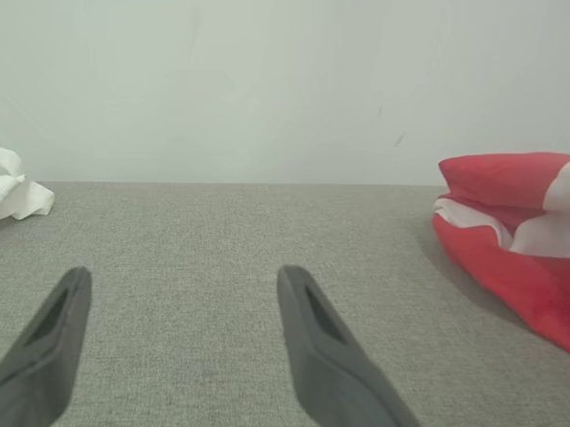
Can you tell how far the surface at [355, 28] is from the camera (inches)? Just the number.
23.5

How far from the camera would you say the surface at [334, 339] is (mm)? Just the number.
86

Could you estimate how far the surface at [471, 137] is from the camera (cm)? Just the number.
67.9

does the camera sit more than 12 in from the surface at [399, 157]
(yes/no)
yes

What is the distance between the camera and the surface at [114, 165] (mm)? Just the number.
596

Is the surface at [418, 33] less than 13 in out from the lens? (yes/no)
no

